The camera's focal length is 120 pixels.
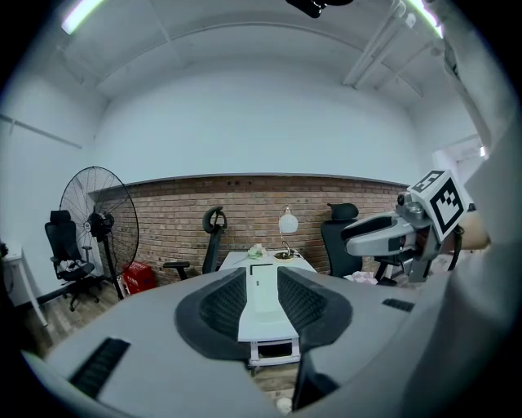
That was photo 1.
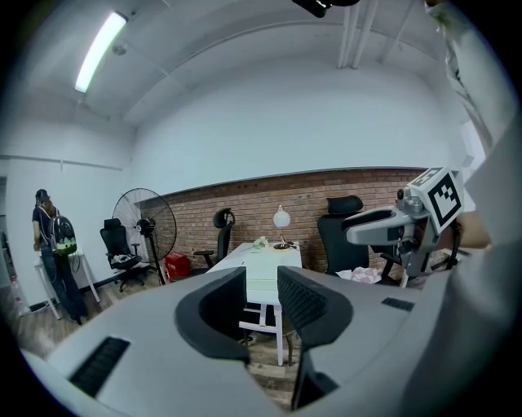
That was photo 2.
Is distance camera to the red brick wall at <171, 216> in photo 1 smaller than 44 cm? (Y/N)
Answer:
N
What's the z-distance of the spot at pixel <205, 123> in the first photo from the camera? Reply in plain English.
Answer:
The spot at pixel <205, 123> in the first photo appears at a camera distance of 92.3 cm.
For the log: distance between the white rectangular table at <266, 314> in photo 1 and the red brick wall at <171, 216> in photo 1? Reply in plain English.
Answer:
A straight line from the white rectangular table at <266, 314> in photo 1 to the red brick wall at <171, 216> in photo 1 would be 118.9 cm long.
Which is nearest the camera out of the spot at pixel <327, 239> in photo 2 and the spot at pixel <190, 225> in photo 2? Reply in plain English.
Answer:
Looking at the spot at pixel <327, 239> in photo 2 and the spot at pixel <190, 225> in photo 2, the camera sits closer to the spot at pixel <327, 239> in photo 2.
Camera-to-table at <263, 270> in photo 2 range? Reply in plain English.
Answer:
The estimated depth of the table at <263, 270> in photo 2 from the camera is 71.4 cm.
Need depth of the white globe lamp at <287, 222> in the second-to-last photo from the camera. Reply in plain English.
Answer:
From the lens, the white globe lamp at <287, 222> in the second-to-last photo is about 78.2 cm away.
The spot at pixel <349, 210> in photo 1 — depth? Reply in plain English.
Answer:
The z-distance from the camera to the spot at pixel <349, 210> in photo 1 is 98.4 cm.
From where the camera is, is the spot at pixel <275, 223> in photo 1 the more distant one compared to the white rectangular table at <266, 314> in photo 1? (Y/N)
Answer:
Y
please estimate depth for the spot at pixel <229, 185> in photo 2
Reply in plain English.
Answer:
From the lens, the spot at pixel <229, 185> in photo 2 is about 136.8 cm away.
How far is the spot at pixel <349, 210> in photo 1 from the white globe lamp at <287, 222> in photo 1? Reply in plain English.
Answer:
The white globe lamp at <287, 222> in photo 1 lies at a distance from the spot at pixel <349, 210> in photo 1 of about 66.4 cm.
